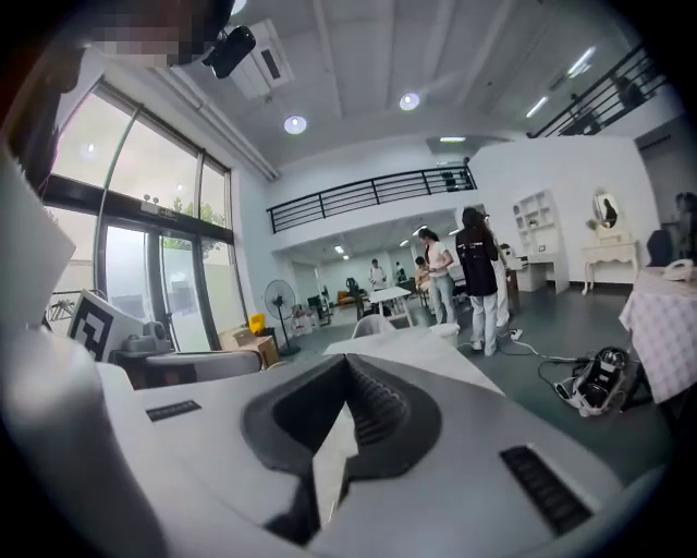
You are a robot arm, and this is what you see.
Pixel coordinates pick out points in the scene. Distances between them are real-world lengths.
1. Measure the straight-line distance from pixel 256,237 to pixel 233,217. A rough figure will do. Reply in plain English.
I get 0.7m.
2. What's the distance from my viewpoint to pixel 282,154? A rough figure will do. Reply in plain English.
That's 3.9m.
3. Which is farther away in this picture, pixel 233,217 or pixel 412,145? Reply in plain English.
Pixel 412,145.
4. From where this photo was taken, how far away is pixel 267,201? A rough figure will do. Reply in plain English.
Its depth is about 4.2m.
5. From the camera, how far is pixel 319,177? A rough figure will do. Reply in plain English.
Its depth is about 4.1m.
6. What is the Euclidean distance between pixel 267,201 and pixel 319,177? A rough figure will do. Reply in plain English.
Just about 1.7m.
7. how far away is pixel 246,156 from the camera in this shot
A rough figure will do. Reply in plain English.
It's 3.0m away.
